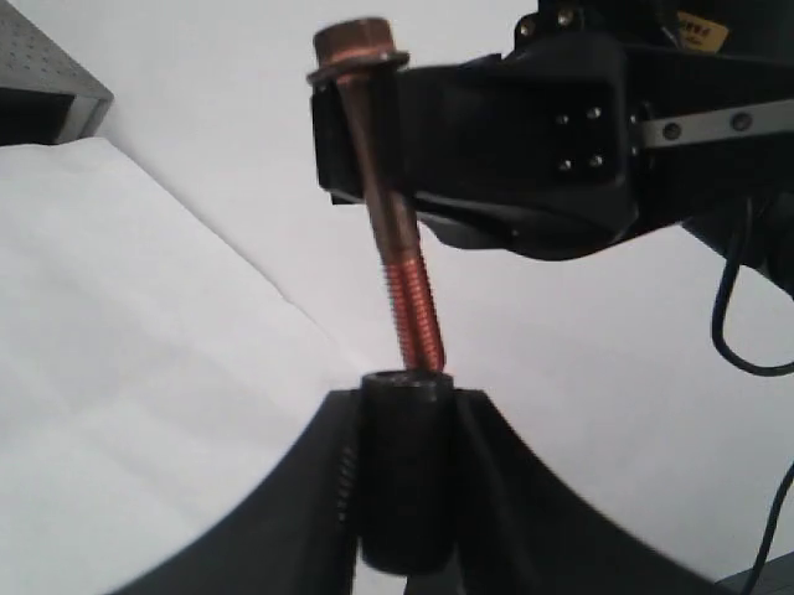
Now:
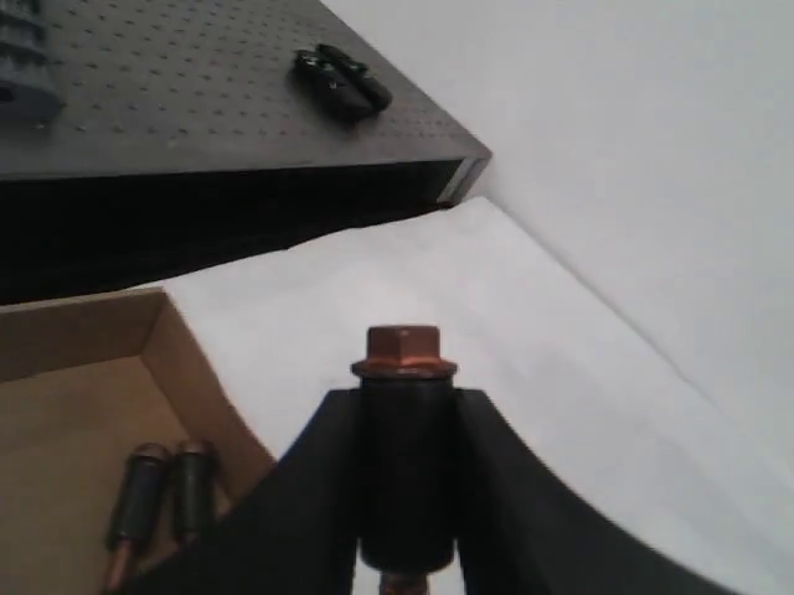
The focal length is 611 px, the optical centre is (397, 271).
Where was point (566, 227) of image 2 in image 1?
[186, 168]
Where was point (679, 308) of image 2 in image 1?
[282, 236]
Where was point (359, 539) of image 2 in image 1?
on the gripper
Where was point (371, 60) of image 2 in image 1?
out of view
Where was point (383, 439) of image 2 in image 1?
moved
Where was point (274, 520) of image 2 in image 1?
on the gripper
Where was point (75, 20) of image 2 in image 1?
out of view
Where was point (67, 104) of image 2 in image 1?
out of view
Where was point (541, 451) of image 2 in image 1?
[77, 341]
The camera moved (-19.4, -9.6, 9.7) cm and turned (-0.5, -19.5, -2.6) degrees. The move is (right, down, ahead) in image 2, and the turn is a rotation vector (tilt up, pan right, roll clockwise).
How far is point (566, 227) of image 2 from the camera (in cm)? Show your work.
Same point in image 1: (186, 168)
Lens distortion: small
Corrected for the turn = (186, 168) rotated by (0.5, 19.5, 2.6) degrees = (406, 164)
Parallax in x = 406 - 566 = -160 px
Pixels from centre = 406 - 397 = 9 px
Depth = (focal length * move right - pixels from centre * move ahead) / parallax = (611 * (-19.4) - 9 * 9.7) / (-160) = (-11853.4 - 87.3) / (-160) = -11940.7 / (-160) = 74.6 cm
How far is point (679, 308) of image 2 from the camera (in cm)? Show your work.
Same point in image 1: (282, 236)
Lens distortion: small
Corrected for the turn = (282, 236) rotated by (0.5, 19.5, 2.6) degrees = (494, 230)
Parallax in x = 494 - 679 = -185 px
Pixels from centre = 494 - 397 = 97 px
Depth = (focal length * move right - pixels from centre * move ahead) / parallax = (611 * (-19.4) - 97 * 9.7) / (-185) = (-11853.4 - 940.9) / (-185) = -12794.3 / (-185) = 69.2 cm
